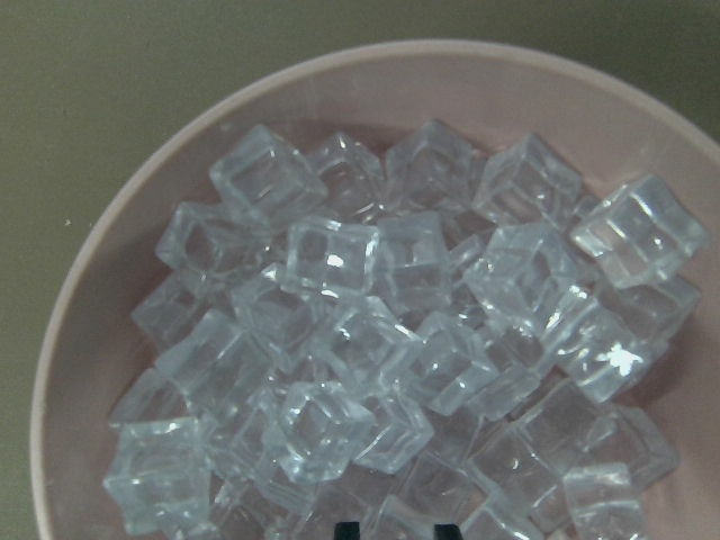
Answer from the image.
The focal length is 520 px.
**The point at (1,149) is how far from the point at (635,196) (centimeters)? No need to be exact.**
Around 26 centimeters.

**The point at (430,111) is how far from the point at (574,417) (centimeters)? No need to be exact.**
Around 11 centimeters.

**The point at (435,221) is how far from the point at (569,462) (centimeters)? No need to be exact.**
Around 9 centimeters.

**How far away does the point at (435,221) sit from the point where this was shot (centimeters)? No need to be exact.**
Somewhere near 16 centimeters.

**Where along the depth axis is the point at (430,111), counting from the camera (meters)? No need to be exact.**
Roughly 0.15 meters from the viewpoint.

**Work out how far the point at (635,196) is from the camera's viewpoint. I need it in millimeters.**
Roughly 152 millimeters from the viewpoint.

